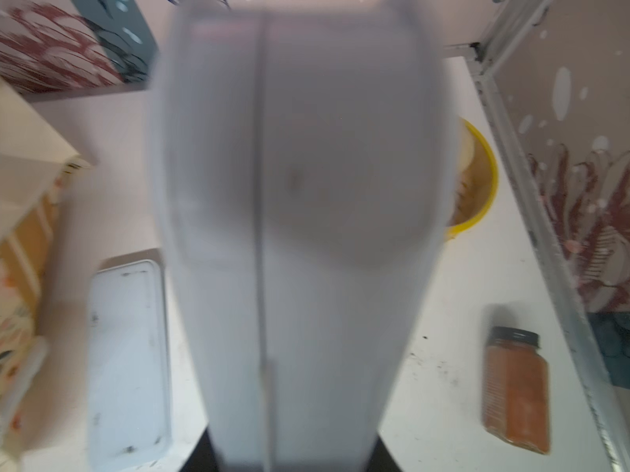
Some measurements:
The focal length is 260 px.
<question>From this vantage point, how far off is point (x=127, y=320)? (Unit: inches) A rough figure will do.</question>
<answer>12 inches</answer>
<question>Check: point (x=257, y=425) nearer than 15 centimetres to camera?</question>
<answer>yes</answer>
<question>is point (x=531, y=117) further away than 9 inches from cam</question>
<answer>yes</answer>
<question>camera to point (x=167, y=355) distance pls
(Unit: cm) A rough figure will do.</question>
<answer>29 centimetres</answer>
